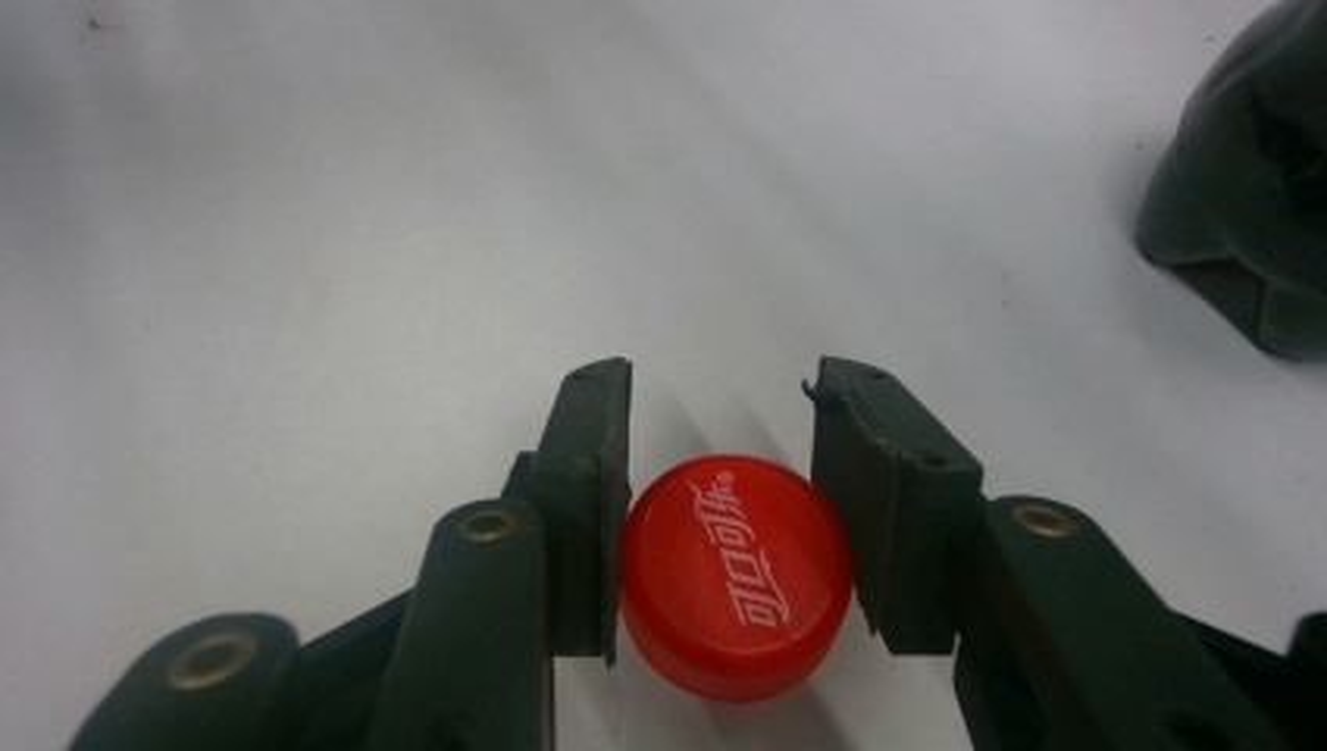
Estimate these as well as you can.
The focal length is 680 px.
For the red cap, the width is 1.0 in.
